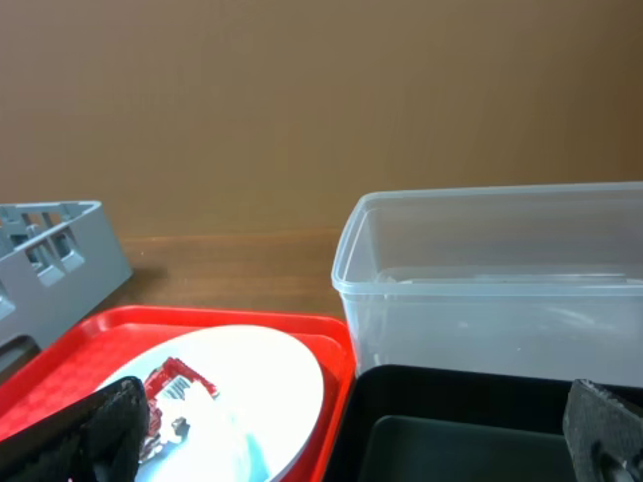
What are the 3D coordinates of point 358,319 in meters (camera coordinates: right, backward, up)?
(0.027, -0.304, -0.055)

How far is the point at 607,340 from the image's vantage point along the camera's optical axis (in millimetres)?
272

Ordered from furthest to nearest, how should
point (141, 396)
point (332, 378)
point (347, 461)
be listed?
point (332, 378)
point (347, 461)
point (141, 396)

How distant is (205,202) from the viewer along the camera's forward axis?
0.670m

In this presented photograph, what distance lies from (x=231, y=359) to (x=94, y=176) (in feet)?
1.460

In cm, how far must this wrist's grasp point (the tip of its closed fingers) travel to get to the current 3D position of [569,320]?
23.1

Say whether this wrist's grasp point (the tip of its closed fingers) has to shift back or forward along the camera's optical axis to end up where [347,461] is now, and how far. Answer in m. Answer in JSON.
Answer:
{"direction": "forward", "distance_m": 0.178}

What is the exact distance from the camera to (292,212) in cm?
65.2

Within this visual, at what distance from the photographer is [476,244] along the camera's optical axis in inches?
17.16

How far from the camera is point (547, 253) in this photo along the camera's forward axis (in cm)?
42.4

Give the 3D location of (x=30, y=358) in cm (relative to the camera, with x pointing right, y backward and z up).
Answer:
(-28.2, -44.4, -11.4)

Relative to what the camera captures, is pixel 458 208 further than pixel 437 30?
No

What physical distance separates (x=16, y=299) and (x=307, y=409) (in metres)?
0.314

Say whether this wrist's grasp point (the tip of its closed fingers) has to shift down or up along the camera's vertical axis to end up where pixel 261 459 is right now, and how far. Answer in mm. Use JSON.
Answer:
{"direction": "down", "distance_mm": 109}

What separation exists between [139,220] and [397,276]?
0.443m

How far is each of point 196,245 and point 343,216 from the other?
219mm

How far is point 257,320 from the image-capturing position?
0.434m

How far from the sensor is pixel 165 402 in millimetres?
324

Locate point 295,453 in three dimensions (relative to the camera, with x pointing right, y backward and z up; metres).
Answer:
(-0.016, -0.276, -0.134)

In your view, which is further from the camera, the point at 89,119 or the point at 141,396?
the point at 89,119

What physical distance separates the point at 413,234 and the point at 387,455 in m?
0.222

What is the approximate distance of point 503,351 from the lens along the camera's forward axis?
0.294 meters

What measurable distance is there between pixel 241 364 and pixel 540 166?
17.70 inches

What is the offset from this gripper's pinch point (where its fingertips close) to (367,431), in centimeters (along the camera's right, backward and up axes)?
(2.5, -20.6, -9.8)

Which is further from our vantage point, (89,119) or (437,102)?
(89,119)

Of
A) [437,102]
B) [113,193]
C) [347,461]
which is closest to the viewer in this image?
[347,461]

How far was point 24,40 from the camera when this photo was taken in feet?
1.992
